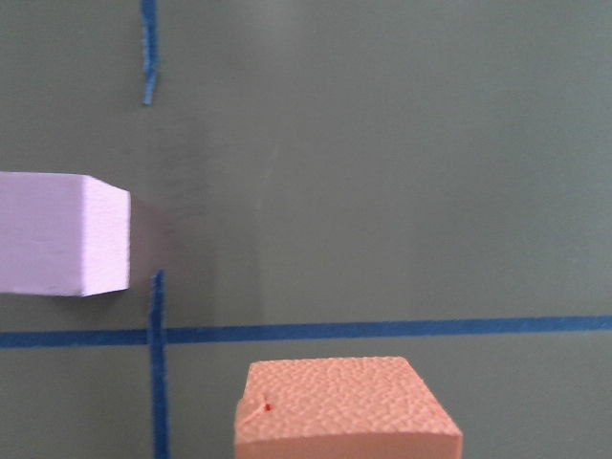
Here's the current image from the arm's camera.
Q1. Need depth of pixel (341, 147) from the camera.
A1. approx. 28.6 centimeters

Q2. Need depth of pixel (410, 98) from the camera.
A2. approx. 29.0 centimeters

Q3. Need depth of pixel (142, 187) from the camera.
A3. approx. 27.7 centimeters

Q4. Need depth of pixel (518, 376) from the camera.
A4. approx. 28.2 centimeters

Q5. Need depth of pixel (343, 61) from the camera.
A5. approx. 28.9 centimeters

Q6. Need depth of pixel (112, 71) from the camera.
A6. approx. 28.1 centimeters

Q7. How far from pixel (112, 71) is pixel (341, 147)?
A7. approx. 15.3 centimeters

